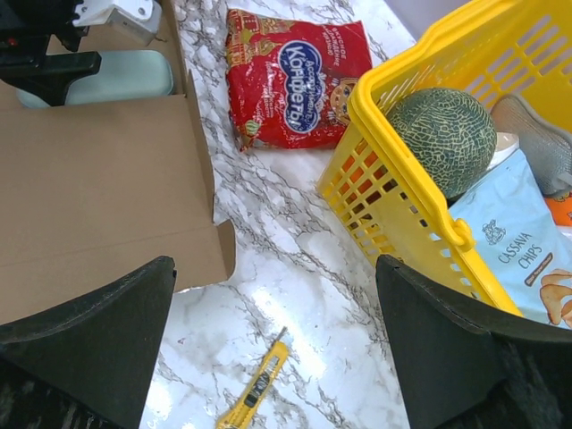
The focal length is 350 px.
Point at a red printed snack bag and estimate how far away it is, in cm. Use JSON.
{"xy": [295, 71], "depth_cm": 48.3}
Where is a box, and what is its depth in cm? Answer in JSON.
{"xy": [108, 182], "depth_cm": 38.7}
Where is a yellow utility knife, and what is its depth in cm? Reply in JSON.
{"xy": [243, 411], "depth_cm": 42.8}
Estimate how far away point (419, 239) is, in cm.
33.7
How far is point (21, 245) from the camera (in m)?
0.350
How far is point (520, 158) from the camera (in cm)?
41.9
